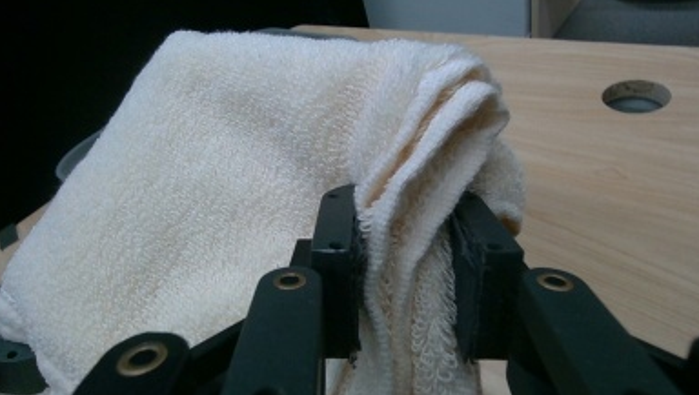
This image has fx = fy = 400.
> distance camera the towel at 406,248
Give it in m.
0.081 m
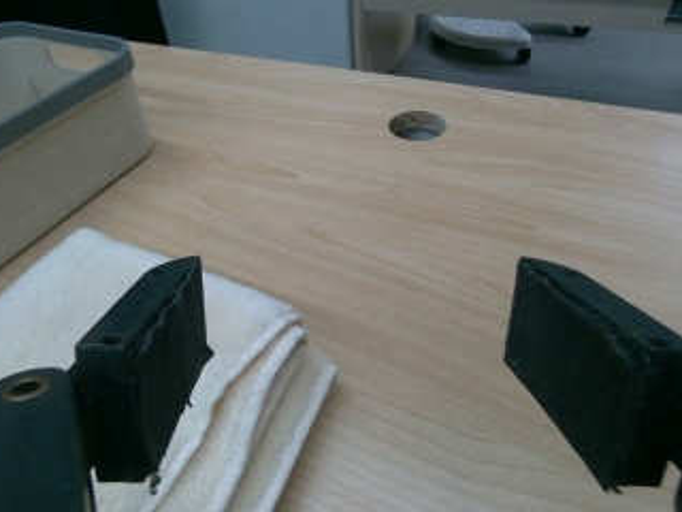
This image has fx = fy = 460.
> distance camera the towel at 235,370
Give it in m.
0.188 m
